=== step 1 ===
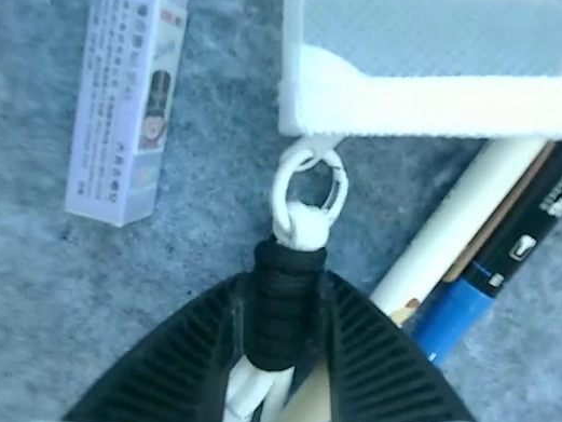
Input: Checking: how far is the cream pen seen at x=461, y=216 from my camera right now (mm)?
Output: About 112 mm.
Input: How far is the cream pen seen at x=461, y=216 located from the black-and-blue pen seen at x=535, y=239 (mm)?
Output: About 18 mm.
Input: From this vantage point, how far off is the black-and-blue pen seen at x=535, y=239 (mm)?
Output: About 112 mm.
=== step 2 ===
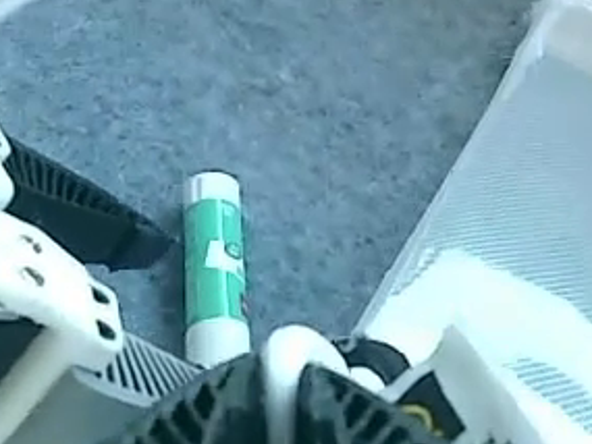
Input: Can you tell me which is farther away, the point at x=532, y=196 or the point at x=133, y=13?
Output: The point at x=133, y=13.
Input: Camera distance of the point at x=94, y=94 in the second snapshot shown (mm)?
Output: About 375 mm.
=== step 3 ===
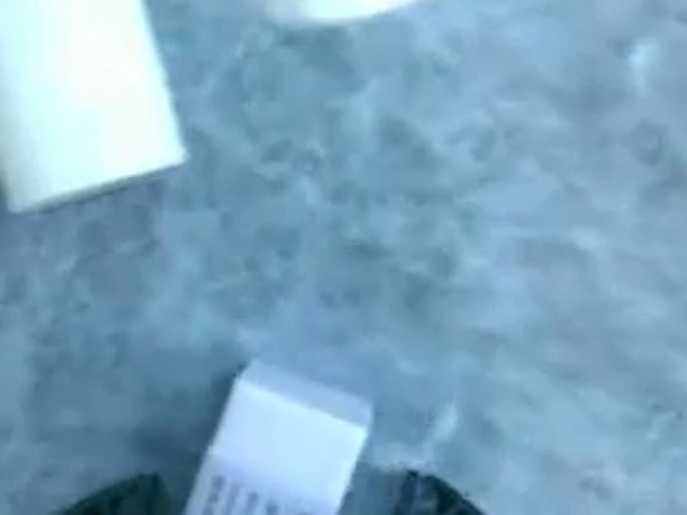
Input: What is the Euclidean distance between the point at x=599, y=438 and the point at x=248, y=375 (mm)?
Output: About 43 mm.
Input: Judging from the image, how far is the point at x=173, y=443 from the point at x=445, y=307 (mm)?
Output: About 37 mm.
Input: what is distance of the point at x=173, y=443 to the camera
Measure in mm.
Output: About 122 mm.
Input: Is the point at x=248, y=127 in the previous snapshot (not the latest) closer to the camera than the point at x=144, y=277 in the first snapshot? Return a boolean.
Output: False
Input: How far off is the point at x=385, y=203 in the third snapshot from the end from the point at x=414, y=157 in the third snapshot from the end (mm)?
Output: About 14 mm.
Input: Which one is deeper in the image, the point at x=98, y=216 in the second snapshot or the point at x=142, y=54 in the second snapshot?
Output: The point at x=142, y=54 in the second snapshot.
